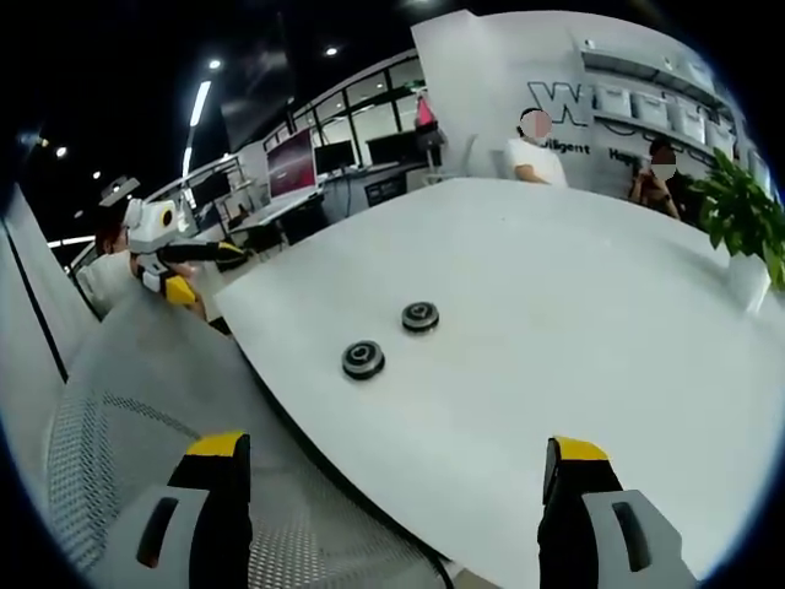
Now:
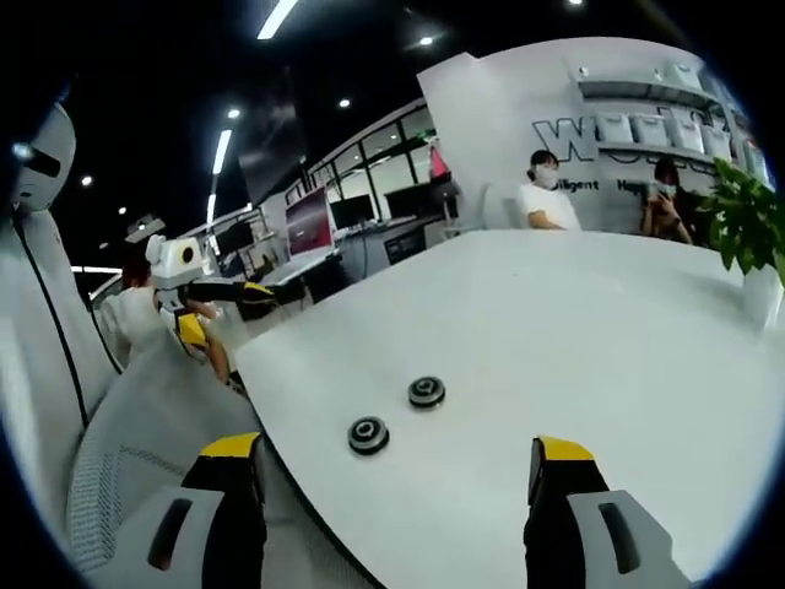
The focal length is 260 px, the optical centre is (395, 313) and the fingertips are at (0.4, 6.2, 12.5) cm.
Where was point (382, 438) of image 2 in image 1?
[377, 362]
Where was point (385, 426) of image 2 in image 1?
[381, 350]
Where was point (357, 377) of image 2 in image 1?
[346, 305]
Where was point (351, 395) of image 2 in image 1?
[340, 324]
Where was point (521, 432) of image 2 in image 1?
[513, 378]
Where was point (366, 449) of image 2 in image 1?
[360, 374]
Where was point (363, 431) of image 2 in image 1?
[358, 355]
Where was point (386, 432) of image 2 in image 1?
[382, 356]
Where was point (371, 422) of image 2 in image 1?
[366, 346]
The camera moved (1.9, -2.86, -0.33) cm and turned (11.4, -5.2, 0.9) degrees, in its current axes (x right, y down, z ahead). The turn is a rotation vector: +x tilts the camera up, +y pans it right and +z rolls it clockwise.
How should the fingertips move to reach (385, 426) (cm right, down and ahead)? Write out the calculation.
In image 1: (381, 350)
Lens distortion: too large to triangulate
Depth by eye ≈ 25.0 cm
Right of the camera ≈ -1.0 cm
Down from the camera ≈ 11.7 cm
From the fingertips = (right, down, depth) - fingertips = (-1.0, 11.7, 25.0) - (0.4, 6.2, 12.5) = (-1.4, 5.5, 12.5) cm
Would the fingertips close on that exact spot? no
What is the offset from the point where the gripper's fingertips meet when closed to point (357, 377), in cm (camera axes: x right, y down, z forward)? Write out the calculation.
In image 1: (346, 305)
Lens distortion: too large to triangulate
Depth by eye ≈ 37.0 cm
Right of the camera ≈ -5.6 cm
Down from the camera ≈ 9.4 cm
From the fingertips = (right, down, depth) - fingertips = (-5.6, 9.4, 37.0) - (0.4, 6.2, 12.5) = (-6.0, 3.2, 24.5) cm
Would the fingertips close on that exact spot? no
